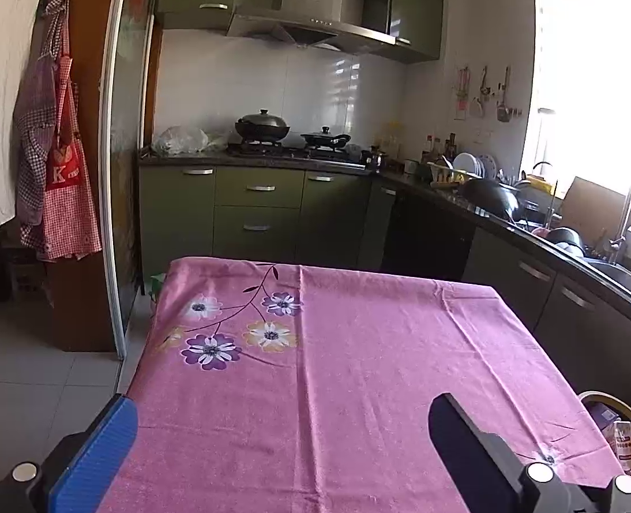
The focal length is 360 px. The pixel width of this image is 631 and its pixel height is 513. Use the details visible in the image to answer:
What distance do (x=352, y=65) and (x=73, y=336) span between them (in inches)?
93.39

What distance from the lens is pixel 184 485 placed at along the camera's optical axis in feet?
0.749

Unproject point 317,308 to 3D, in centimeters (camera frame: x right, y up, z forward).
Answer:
(0.3, -8.0, 54.5)

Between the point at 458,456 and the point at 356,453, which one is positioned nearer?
the point at 458,456

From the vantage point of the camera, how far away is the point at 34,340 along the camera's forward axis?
131.6 cm

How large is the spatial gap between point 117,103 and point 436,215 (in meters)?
1.405

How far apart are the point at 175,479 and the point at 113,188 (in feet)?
4.212

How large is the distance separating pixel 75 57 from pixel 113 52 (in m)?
0.165

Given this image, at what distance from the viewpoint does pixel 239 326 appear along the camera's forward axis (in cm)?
46.8

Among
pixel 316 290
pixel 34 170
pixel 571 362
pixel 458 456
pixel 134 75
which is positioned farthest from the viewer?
pixel 134 75

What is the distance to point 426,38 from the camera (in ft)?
6.393

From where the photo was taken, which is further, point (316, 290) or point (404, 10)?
point (404, 10)

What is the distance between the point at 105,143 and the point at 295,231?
1161mm

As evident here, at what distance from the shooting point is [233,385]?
0.358m

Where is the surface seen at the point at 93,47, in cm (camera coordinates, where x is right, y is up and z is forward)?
(-73.7, 77.0, 90.4)

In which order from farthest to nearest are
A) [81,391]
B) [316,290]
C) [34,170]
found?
[81,391], [34,170], [316,290]

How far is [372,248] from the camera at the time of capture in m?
1.992

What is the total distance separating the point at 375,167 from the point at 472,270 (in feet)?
3.470

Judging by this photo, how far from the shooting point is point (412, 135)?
2350mm

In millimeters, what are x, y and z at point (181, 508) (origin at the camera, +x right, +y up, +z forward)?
(-100, -191, 207)

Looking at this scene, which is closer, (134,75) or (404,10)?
(134,75)

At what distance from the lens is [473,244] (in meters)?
1.239

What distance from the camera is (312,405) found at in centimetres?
34.5
